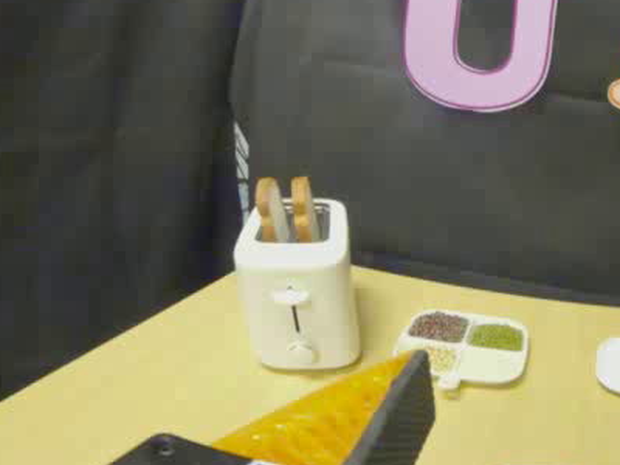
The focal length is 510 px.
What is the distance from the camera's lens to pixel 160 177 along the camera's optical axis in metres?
0.977

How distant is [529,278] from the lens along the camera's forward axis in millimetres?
824

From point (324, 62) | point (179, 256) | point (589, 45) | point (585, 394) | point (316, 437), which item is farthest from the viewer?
point (179, 256)

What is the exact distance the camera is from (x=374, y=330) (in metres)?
0.672

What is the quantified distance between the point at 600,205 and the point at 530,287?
0.213m

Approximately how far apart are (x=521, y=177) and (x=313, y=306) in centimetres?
45.1

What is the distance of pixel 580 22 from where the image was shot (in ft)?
2.054

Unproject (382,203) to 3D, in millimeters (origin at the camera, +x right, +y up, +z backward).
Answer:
(132, 60, -921)

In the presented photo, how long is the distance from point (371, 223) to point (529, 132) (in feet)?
1.157

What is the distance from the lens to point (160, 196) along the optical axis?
98.8 centimetres

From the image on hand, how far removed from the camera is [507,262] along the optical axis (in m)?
0.835

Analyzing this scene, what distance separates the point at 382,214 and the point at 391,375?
0.802 meters

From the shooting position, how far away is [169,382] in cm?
58.4

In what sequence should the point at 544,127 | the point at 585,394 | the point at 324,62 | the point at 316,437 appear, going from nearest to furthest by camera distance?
the point at 316,437
the point at 585,394
the point at 544,127
the point at 324,62

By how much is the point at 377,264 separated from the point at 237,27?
1.948 ft

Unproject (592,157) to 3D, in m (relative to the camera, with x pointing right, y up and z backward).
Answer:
(0.437, 0.133, -0.693)

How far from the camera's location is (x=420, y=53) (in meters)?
0.784

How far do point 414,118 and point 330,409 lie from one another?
778 mm

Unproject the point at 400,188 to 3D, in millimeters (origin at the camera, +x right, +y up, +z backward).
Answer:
(161, 90, -891)

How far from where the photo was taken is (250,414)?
0.529 metres

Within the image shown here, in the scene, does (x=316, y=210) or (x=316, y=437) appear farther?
(x=316, y=210)

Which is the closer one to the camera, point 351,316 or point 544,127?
point 351,316

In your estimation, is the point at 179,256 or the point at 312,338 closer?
the point at 312,338
